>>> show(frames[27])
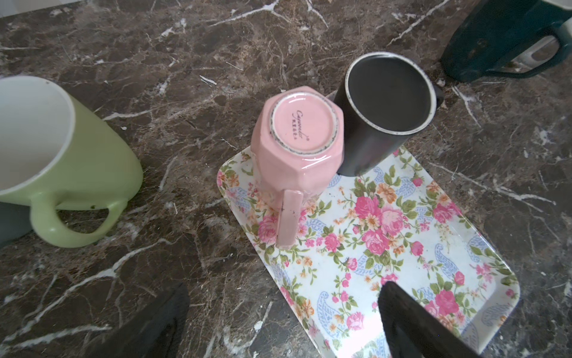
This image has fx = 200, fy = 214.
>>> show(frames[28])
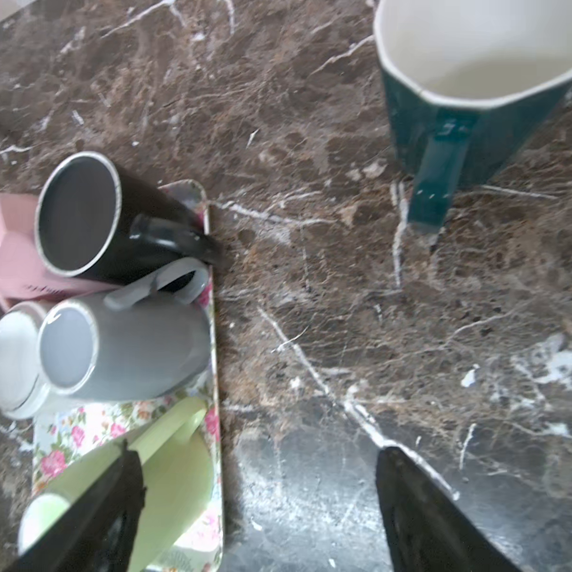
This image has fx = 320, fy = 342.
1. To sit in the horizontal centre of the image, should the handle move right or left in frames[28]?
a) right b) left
b) left
